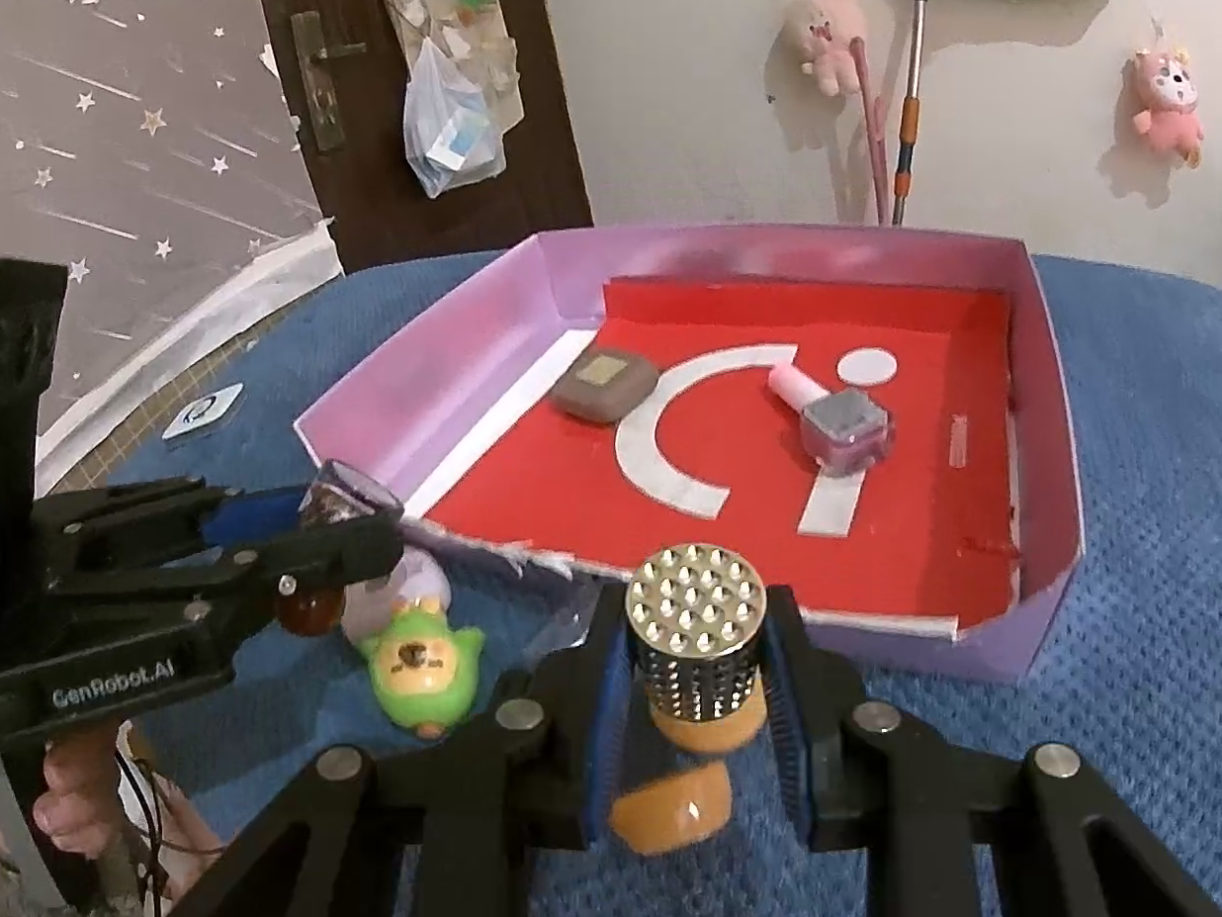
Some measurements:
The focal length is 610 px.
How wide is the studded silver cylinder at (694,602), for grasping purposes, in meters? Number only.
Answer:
0.021
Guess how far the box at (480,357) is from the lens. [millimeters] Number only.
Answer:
361
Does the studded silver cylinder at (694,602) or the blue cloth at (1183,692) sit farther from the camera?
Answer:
blue cloth
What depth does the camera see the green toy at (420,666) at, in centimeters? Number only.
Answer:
17.9
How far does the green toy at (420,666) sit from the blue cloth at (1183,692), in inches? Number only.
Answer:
10.3
